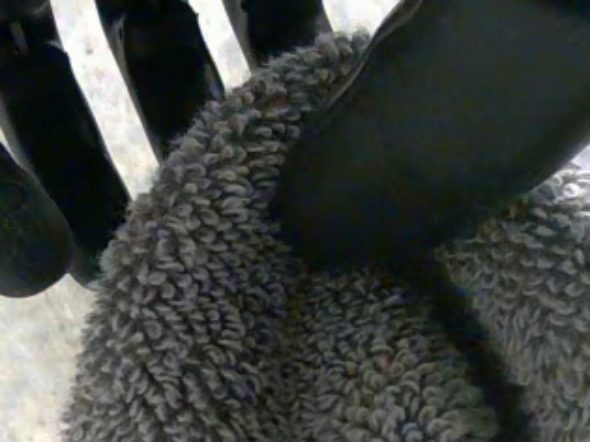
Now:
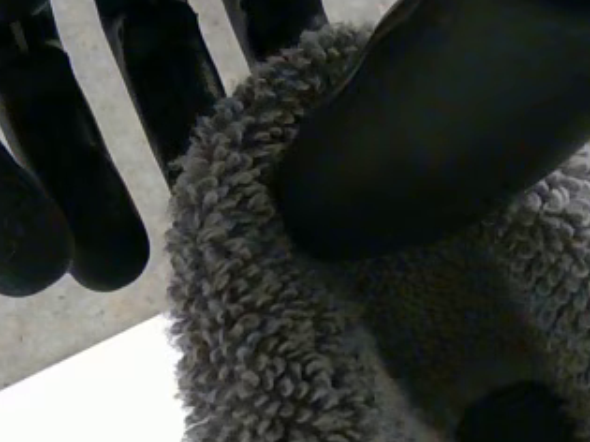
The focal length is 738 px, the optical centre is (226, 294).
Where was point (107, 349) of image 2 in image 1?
out of view
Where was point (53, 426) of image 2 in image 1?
out of view
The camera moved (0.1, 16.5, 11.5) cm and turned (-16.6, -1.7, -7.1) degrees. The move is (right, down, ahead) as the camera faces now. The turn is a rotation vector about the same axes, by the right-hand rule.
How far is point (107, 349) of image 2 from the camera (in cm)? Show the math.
Match in image 1: out of view, so can't triangulate
Depth by eye ≈ 61.1 cm
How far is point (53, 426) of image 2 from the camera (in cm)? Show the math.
Match in image 1: out of view, so can't triangulate
Depth by eye ≈ 50.4 cm
